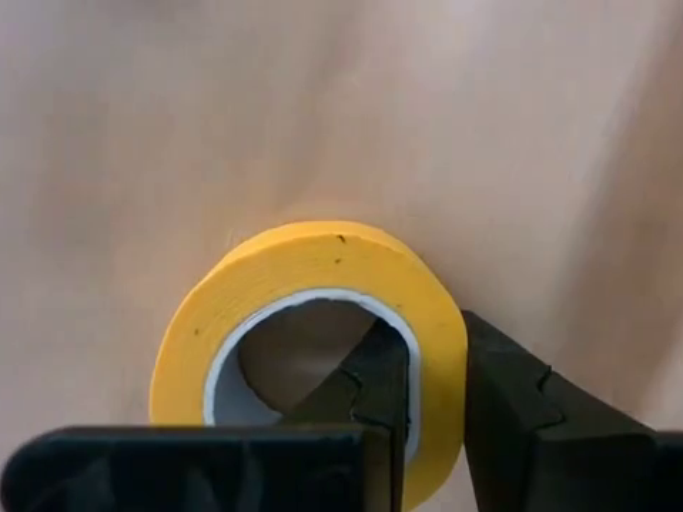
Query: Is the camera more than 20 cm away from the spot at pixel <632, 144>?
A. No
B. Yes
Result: A. No
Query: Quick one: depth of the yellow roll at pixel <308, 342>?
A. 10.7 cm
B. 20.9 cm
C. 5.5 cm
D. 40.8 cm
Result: A. 10.7 cm
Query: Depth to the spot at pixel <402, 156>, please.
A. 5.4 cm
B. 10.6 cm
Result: B. 10.6 cm
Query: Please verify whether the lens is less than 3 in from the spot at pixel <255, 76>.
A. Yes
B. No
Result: B. No
